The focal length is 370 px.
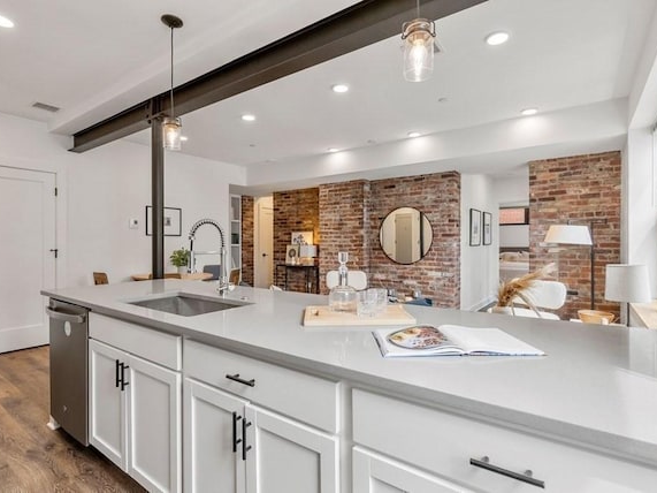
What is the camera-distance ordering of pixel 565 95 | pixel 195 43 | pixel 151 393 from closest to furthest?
1. pixel 151 393
2. pixel 195 43
3. pixel 565 95

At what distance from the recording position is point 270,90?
131 inches

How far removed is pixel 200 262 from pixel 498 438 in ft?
18.2

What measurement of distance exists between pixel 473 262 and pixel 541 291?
9.33ft

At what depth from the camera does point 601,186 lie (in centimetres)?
422

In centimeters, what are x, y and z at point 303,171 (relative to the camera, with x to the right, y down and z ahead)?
(-40, -119, 583)

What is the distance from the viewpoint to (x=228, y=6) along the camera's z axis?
217cm

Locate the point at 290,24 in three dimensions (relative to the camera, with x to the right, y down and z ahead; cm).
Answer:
(-22, -130, 216)

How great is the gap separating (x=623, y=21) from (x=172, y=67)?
9.84 ft

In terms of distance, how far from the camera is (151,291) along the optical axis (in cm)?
226

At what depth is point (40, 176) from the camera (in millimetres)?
4153

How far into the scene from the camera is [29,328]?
163 inches

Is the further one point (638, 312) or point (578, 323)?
point (638, 312)

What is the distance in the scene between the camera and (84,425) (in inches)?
77.3

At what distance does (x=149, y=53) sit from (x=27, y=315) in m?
3.27

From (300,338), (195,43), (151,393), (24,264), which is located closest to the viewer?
(300,338)

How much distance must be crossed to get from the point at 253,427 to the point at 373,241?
16.6 ft

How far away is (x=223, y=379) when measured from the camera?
48.9 inches

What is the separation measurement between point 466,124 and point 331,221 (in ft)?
8.69

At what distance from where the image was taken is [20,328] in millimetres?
4069

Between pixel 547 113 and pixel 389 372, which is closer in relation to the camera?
pixel 389 372

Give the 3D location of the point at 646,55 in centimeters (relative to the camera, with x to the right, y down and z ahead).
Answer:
(218, -130, 251)

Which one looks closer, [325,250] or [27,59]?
[27,59]
